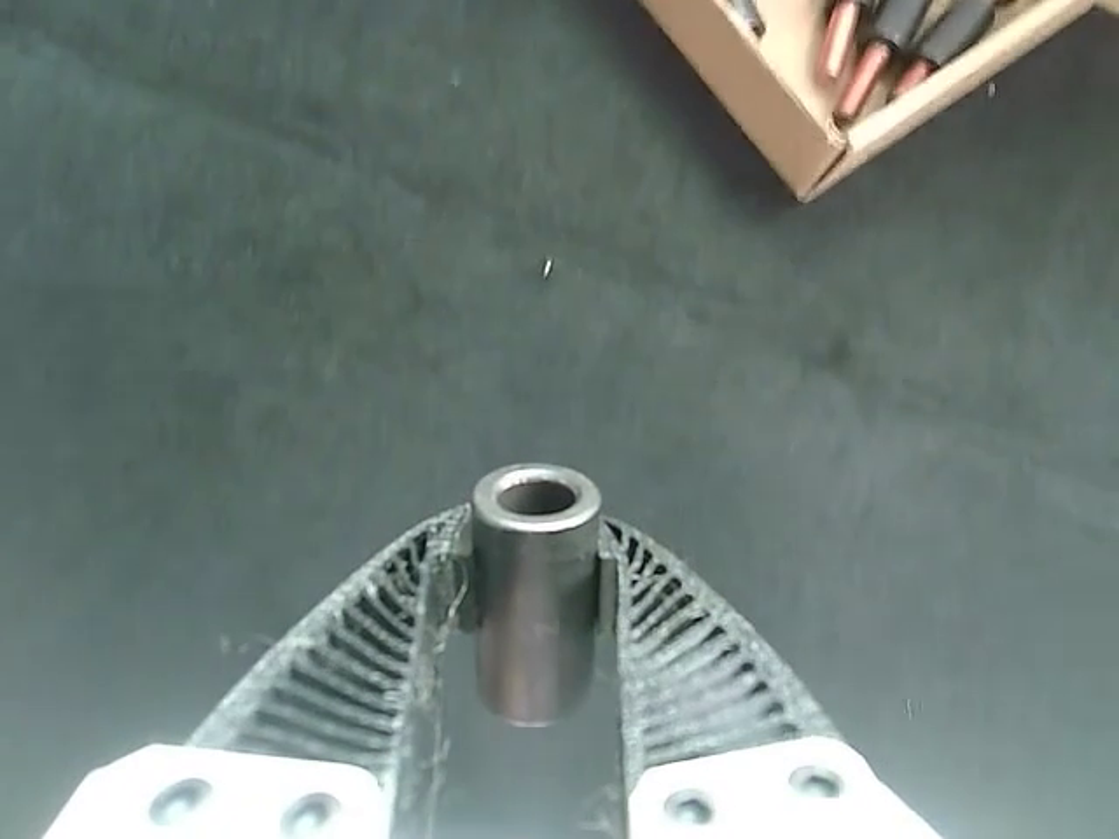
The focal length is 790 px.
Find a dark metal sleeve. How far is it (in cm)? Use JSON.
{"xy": [534, 603], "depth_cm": 12.0}
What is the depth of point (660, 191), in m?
0.301
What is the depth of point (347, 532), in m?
0.268
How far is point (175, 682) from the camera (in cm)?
25.4
